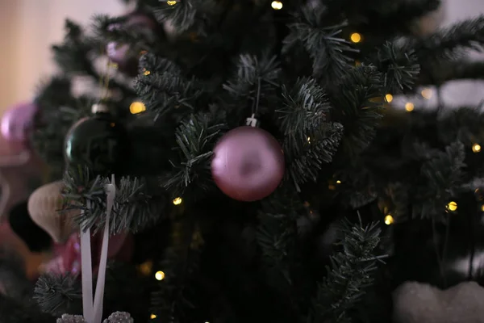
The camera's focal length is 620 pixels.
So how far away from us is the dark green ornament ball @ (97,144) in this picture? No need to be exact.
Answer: About 57 cm
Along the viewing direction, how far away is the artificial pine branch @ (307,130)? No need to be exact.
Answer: About 50 cm
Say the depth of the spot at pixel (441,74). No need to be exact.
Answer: About 67 cm
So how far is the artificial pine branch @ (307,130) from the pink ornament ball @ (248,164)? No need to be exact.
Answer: About 6 cm
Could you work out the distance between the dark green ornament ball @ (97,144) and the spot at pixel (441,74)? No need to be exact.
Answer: About 37 cm
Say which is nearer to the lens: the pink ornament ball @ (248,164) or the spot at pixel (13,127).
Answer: The pink ornament ball @ (248,164)
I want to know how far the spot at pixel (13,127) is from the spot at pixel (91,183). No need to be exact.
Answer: About 32 cm
